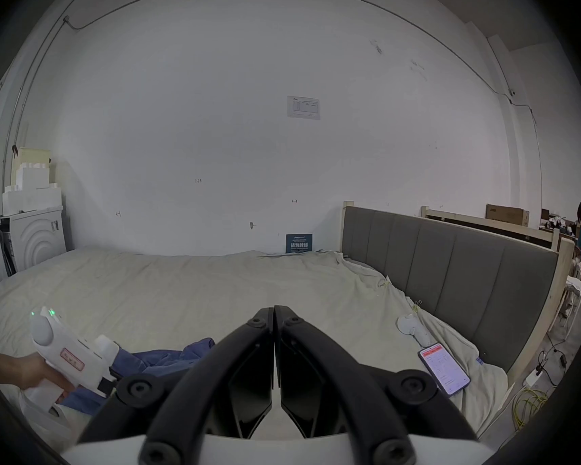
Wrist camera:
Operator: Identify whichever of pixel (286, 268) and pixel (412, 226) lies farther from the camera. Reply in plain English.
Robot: Pixel (286, 268), I'd say.
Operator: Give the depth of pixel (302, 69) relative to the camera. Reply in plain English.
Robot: It's 104.3 centimetres away.
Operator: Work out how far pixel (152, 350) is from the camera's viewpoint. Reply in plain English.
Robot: That's 33.7 centimetres.
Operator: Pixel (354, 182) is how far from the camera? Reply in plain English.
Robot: Pixel (354, 182) sits about 127.9 centimetres away.
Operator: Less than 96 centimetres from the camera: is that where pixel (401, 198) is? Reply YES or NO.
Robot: NO.
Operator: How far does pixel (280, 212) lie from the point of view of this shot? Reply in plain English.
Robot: 122.2 centimetres or so.
